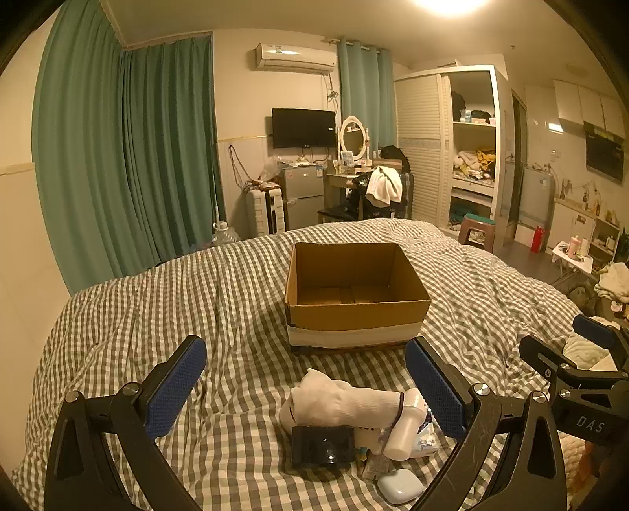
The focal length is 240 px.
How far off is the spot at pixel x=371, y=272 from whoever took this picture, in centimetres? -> Approx. 50.8 centimetres
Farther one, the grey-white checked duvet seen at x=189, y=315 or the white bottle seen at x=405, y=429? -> The grey-white checked duvet
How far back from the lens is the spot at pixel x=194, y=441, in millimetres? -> Approx. 246 millimetres
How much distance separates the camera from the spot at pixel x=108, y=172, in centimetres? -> Approx. 124.3 centimetres
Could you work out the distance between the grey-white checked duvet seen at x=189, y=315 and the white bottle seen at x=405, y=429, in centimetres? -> Approx. 47.2 centimetres
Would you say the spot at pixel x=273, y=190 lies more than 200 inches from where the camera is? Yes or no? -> No
